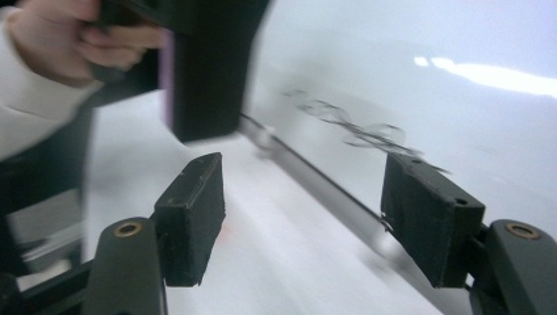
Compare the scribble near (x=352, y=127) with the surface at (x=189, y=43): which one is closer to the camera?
The surface at (x=189, y=43)
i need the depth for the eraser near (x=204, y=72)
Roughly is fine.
~6 inches
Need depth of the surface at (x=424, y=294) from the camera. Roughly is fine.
~7 inches
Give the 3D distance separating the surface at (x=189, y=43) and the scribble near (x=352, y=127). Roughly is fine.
~5 inches
